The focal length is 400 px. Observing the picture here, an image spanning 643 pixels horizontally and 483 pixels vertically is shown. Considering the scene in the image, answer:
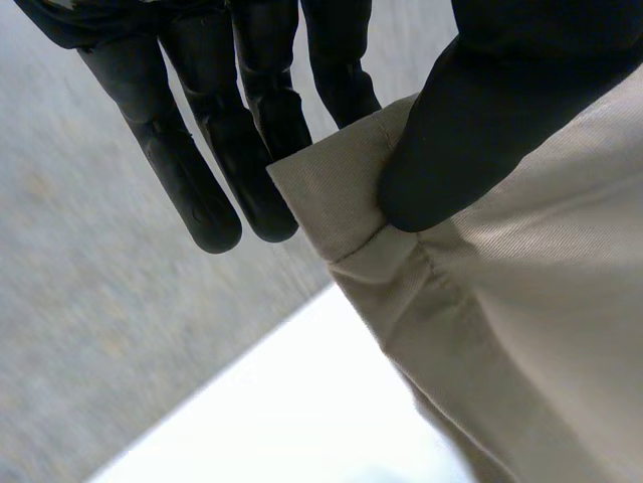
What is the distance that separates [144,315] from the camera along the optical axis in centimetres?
63.7

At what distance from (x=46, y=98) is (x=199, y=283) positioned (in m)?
0.352

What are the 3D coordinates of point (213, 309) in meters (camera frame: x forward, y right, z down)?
(0.685, -0.189, 0.112)

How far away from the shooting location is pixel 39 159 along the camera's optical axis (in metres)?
0.564

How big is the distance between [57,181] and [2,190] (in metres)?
0.067

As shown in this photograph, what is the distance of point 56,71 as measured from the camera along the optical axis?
0.566 m

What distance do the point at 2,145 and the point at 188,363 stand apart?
0.424 meters

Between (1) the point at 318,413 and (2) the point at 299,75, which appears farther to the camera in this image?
(2) the point at 299,75

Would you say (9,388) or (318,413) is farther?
(9,388)

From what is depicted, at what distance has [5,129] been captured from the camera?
545mm

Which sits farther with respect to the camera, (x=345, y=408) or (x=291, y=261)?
(x=291, y=261)

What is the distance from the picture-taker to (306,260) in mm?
755

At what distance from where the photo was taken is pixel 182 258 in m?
0.658

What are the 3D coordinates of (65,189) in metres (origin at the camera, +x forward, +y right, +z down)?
(0.580, -0.381, -0.082)

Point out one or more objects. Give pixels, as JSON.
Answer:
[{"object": "beige shorts", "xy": [522, 333]}]

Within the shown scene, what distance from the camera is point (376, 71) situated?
79.3 centimetres

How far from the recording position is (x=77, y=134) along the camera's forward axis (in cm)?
58.2

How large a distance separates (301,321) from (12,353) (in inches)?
17.11
